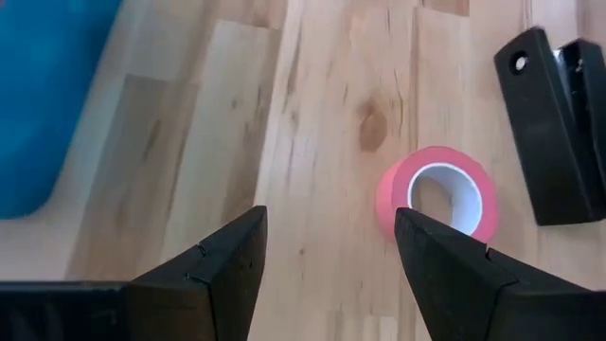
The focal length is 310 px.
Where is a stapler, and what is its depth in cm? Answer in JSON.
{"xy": [555, 123], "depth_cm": 18.0}
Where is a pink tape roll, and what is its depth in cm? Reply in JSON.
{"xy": [439, 193], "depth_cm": 19.1}
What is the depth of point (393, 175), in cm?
16.5
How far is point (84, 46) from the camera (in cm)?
16.6
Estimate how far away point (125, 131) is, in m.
0.175
